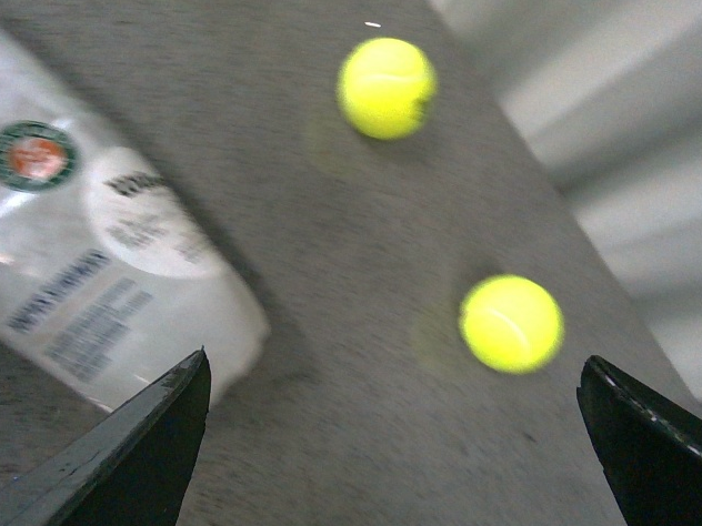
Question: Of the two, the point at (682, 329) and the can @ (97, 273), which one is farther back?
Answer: The point at (682, 329)

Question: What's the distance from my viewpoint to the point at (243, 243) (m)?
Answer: 0.27 m

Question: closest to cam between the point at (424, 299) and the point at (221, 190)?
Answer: The point at (221, 190)

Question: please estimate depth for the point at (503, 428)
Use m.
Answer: 0.32 m

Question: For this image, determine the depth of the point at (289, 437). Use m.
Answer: 0.25 m

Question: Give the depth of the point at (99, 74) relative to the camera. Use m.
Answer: 0.26 m

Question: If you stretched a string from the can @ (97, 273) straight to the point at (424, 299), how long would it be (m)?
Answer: 0.22 m

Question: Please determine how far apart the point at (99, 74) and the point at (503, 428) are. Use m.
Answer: 0.35 m

